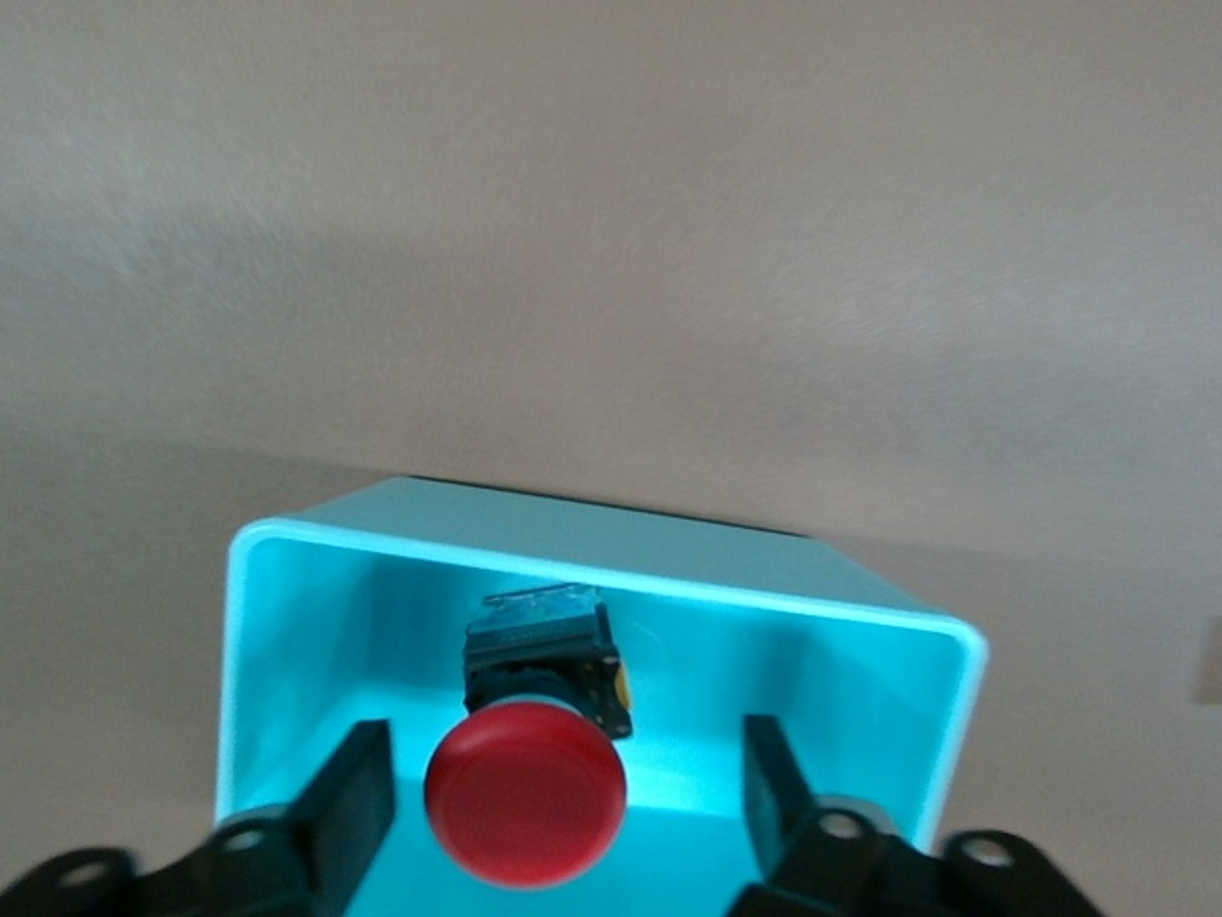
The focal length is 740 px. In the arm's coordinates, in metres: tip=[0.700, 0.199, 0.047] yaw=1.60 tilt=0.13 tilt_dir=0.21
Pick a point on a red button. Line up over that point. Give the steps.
Red button: at (524, 791)
Going straight down, the gripper lands at: (570, 746)
Error right in the image: about -0.009 m
Error up in the image: about 0.002 m
Image right, in the arm's axes = (cos(yaw), sin(yaw)) = (cos(1.60), sin(1.60)) = (-0.029, 1.000)
Image up, in the arm's axes = (-sin(yaw), cos(yaw)) = (-1.000, -0.029)
Move = error right * image right + error up * image up = -0.009 * (-0.029, 1.000) + 0.002 * (-1.000, -0.029) = (-0.002, -0.009) m
Target = tip + move = (0.700, 0.199) + (-0.002, -0.009) = (0.698, 0.190) m
Distance to move = sqrt((-0.002)^2 + (-0.009)^2) = 0.009 m
Already lined up (within 0.02 m)? 0.009 < 0.02, so yes
